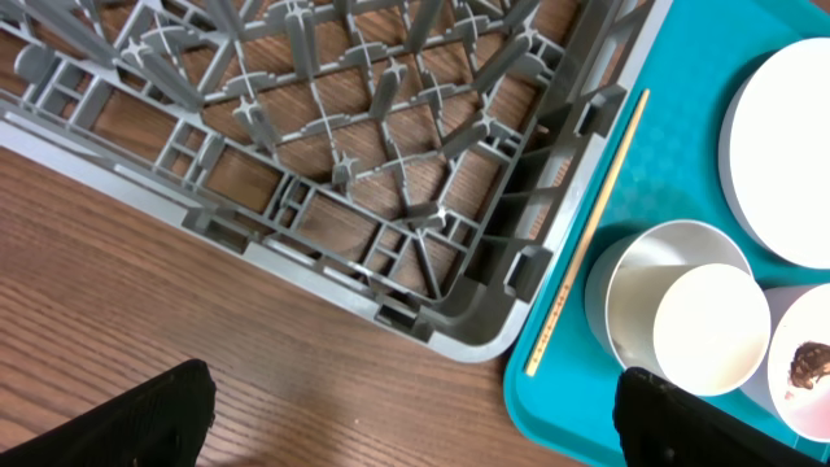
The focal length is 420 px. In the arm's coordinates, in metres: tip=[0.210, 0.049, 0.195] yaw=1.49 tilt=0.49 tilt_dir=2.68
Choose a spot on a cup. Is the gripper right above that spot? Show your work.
Cup: at (794, 397)
Spot straight below the gripper: (371, 306)
Gap right in the image ~ 0.351 m
Gap up in the image ~ -0.097 m
Image right, in the arm's axes = (cos(yaw), sin(yaw)) = (cos(1.49), sin(1.49)) = (0.081, 0.997)
Image up, in the arm's axes = (-sin(yaw), cos(yaw)) = (-0.997, 0.081)
Move = gap right * image right + gap up * image up = 0.351 * (0.081, 0.997) + (-0.097) * (-0.997, 0.081) = (0.125, 0.342) m
Goal = tip + move = (0.210, 0.049) + (0.125, 0.342) = (0.335, 0.391) m
Length of the move = sqrt(0.125**2 + 0.342**2) = 0.364 m
Lined up (within 0.02 m)? 0.364 >= 0.02, so no
